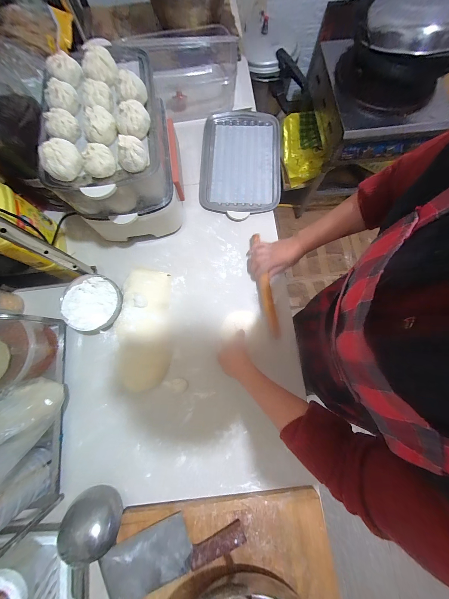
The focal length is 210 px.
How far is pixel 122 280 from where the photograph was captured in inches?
22.32

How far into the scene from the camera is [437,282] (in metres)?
0.170

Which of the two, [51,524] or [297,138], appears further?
[297,138]

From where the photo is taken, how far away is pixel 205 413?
0.486 meters

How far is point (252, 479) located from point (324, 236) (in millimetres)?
567

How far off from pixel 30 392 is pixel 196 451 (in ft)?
1.182

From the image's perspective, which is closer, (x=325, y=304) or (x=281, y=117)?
(x=325, y=304)

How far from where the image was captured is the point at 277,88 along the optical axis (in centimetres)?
92.4

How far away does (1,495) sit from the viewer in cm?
35.3

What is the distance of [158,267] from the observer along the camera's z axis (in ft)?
1.878

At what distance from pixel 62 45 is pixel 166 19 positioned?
367 mm

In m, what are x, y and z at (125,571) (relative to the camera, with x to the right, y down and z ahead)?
(-0.193, 0.531, 0.404)

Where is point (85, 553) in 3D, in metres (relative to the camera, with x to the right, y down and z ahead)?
(-0.263, 0.480, 0.391)

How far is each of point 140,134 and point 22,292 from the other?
1.709 ft

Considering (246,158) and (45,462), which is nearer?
(45,462)

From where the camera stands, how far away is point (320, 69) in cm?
105.8

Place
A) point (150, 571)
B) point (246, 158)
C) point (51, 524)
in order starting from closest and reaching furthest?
1. point (150, 571)
2. point (51, 524)
3. point (246, 158)

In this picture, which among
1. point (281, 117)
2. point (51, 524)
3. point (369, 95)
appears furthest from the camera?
point (281, 117)

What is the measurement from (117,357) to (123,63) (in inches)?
26.96

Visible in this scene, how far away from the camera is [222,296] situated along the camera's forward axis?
21.45 inches

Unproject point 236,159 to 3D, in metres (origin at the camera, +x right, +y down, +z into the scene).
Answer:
(0.037, -0.442, 0.654)

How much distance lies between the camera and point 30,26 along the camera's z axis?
61.3 centimetres

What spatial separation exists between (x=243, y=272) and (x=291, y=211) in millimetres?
1217
